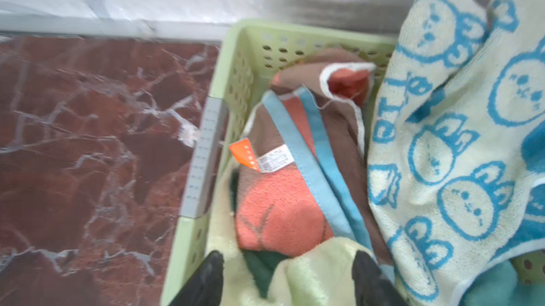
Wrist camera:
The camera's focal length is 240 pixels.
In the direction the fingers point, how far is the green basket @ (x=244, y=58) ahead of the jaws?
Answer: around 14 centimetres
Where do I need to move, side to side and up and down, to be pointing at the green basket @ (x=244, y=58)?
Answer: 3 centimetres to the left, then 4 centimetres up
